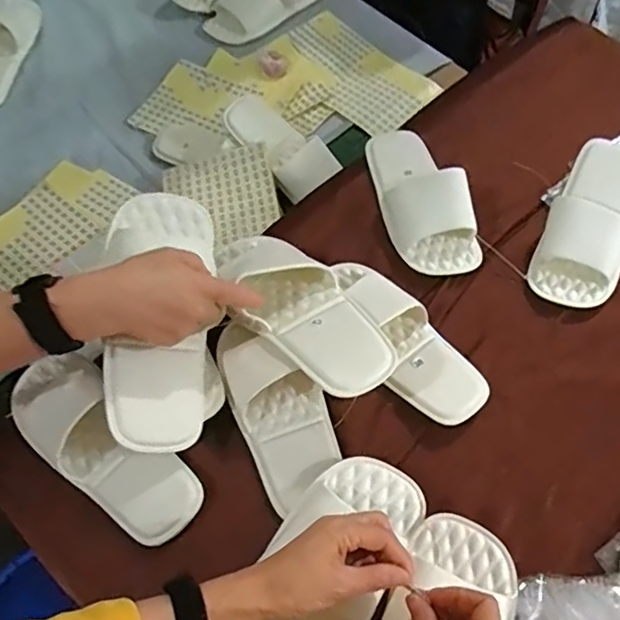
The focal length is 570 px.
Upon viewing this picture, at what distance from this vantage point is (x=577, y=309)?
63.5cm

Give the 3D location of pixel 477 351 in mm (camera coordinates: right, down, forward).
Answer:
(189, 48, 629)

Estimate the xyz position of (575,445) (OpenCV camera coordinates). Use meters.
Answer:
(0.275, 0.140, 0.562)

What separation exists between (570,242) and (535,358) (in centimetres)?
14.1

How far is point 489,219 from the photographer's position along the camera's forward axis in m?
0.718

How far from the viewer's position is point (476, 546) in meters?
0.509

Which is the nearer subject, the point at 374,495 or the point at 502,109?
the point at 374,495

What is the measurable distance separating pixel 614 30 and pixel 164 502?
1277mm

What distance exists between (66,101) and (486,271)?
733 millimetres

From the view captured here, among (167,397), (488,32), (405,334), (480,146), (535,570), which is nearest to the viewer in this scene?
(535,570)

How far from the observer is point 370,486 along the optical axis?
21.12 inches

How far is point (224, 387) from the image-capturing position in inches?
23.75

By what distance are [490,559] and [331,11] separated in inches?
37.87

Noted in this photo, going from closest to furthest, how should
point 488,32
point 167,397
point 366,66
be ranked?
point 167,397 → point 366,66 → point 488,32

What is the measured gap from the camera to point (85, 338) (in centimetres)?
51.8

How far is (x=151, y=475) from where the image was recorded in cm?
55.6

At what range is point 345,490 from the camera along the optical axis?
21.01 inches

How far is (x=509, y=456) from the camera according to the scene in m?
0.561

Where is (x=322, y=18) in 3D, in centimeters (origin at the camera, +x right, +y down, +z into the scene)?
(2.6, -50.8, 107.0)

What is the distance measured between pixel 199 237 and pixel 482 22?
3.099 ft

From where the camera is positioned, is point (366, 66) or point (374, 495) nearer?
point (374, 495)

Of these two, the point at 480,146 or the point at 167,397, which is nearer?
the point at 167,397

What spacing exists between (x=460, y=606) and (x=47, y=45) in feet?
3.456
